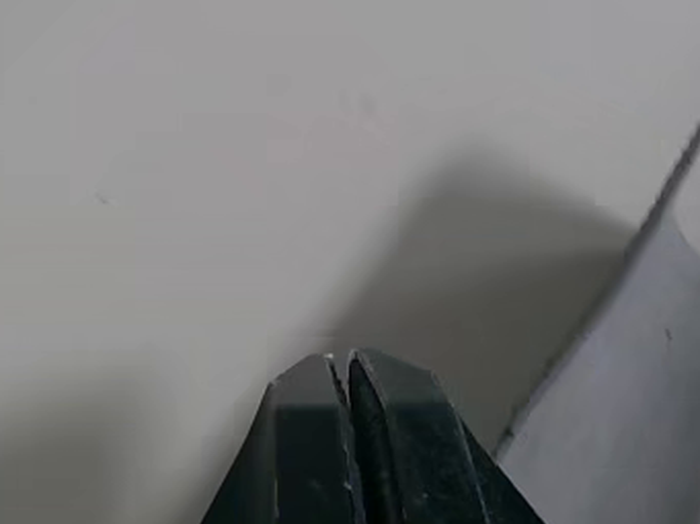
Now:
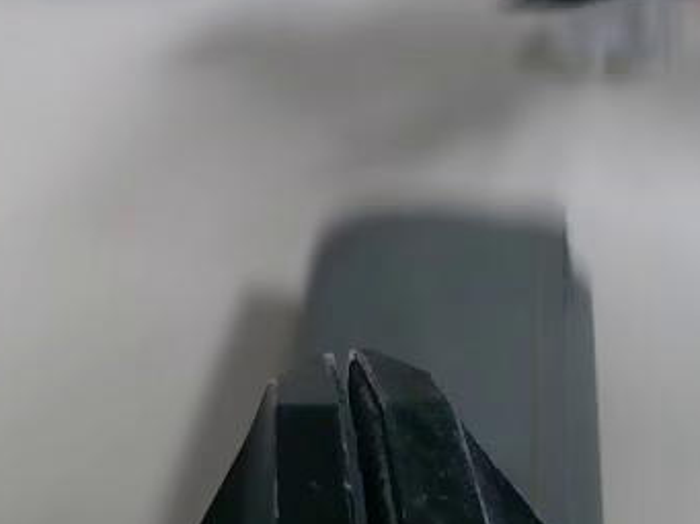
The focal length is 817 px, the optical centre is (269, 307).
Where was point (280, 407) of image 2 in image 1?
on the gripper
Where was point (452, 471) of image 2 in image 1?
on the gripper
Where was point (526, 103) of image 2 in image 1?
out of view
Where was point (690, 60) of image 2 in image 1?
out of view
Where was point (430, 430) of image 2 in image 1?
on the gripper
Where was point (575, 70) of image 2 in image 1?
out of view
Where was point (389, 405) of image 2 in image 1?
on the gripper
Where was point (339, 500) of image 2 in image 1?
on the gripper
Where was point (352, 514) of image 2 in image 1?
on the gripper
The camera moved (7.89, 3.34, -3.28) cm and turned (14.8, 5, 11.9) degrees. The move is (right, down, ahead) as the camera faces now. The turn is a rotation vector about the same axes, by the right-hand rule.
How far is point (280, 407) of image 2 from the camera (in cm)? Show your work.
Same point in image 1: it moves with the camera, so can't triangulate
Estimated depth ≈ 7.6 cm
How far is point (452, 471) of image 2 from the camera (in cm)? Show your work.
Same point in image 1: it moves with the camera, so can't triangulate
Estimated depth ≈ 6.9 cm
